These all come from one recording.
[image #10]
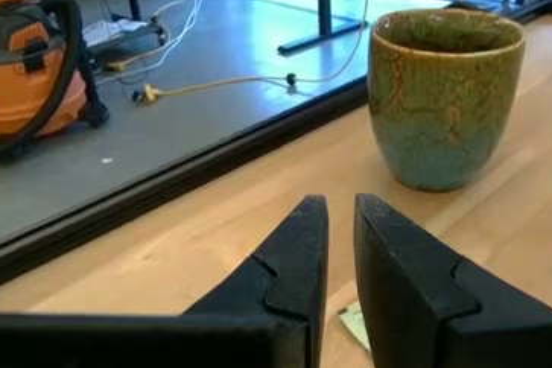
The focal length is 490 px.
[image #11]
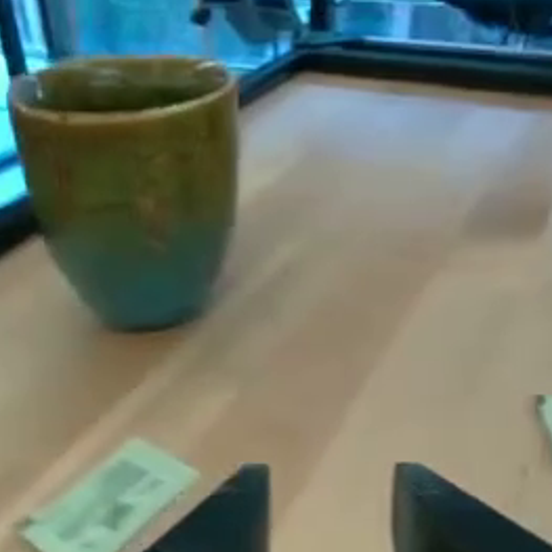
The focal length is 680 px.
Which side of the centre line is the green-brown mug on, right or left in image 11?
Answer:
left
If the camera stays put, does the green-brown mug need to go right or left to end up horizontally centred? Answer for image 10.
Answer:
left
